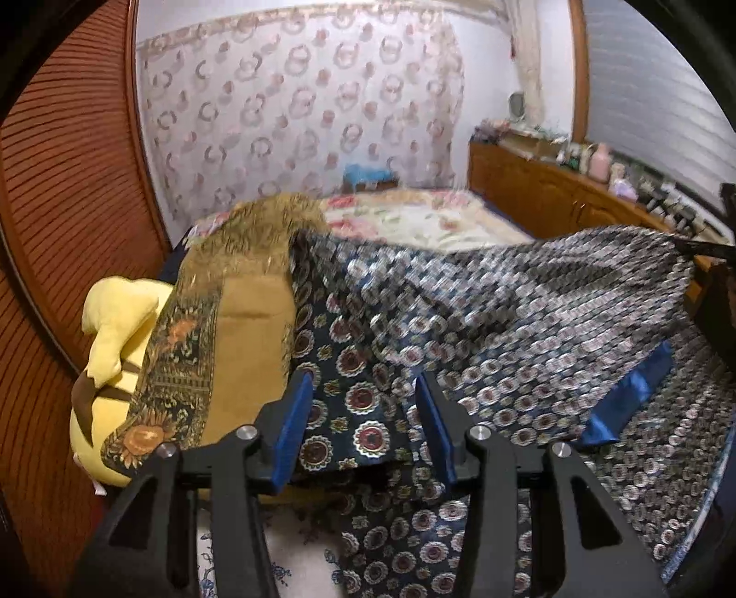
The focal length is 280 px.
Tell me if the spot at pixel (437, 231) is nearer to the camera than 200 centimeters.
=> yes
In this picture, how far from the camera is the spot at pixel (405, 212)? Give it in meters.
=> 1.193 meters
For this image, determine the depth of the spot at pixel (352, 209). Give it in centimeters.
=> 121.4 centimeters
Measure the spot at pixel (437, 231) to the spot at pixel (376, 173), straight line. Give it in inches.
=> 40.9 inches
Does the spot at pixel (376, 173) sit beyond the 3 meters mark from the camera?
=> no
